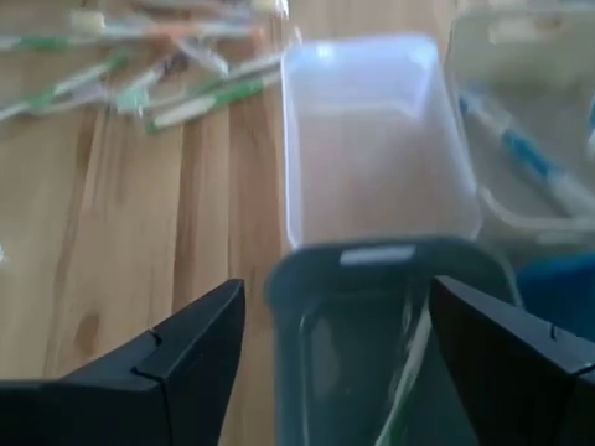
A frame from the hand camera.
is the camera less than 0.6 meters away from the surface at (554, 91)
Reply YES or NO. YES
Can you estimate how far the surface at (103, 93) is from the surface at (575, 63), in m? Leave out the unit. 0.446
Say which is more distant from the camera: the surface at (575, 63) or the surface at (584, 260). surface at (575, 63)
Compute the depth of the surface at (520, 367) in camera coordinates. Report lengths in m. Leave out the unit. 0.068
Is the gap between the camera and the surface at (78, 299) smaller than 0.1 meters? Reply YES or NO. NO
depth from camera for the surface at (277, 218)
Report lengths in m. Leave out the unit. 0.338
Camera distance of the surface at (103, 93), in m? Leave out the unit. 0.405
